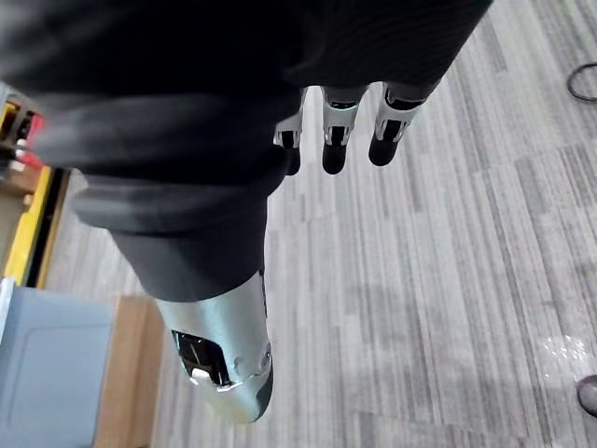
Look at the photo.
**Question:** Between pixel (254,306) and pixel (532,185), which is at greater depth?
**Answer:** Pixel (532,185) sits farther back.

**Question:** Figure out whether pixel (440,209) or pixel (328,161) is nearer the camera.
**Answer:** Looks like pixel (328,161).

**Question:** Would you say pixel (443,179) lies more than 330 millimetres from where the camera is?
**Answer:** yes

